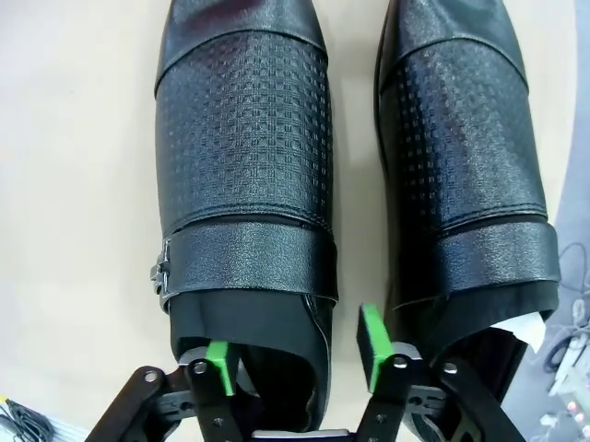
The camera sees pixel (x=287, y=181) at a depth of 11.5 cm.
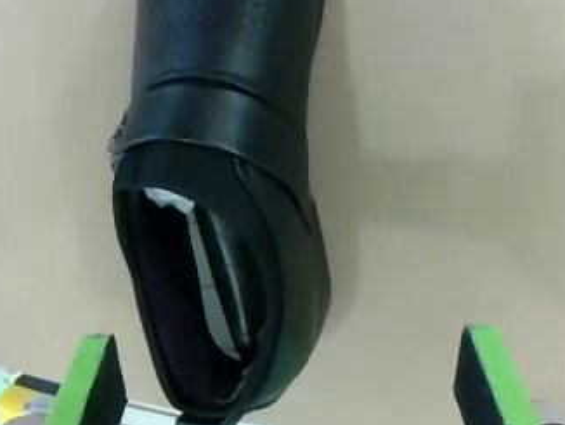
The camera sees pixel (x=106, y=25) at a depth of 30.7 cm.
